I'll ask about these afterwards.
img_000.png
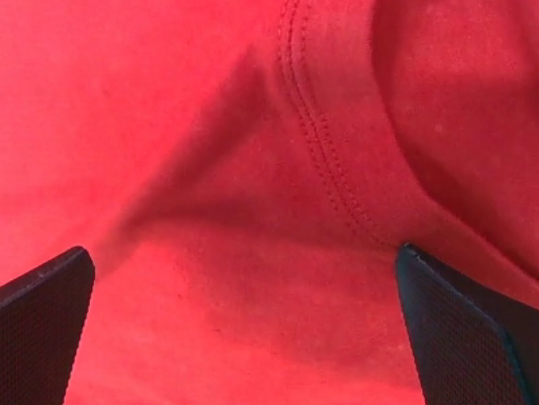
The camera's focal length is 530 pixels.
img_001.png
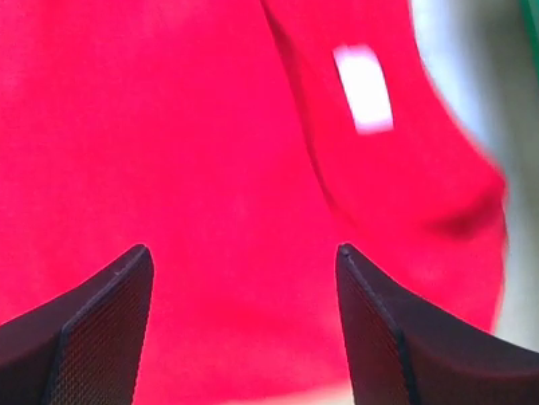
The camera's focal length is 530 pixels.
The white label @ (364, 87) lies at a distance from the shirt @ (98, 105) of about five inches.
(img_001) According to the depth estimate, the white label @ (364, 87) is nine inches from the camera.
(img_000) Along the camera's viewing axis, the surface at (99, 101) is six inches out.
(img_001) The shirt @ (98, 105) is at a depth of nine inches.
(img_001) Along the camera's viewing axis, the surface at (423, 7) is eight inches out.
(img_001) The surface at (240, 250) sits ten inches from the camera.
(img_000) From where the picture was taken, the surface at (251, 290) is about seven inches away.
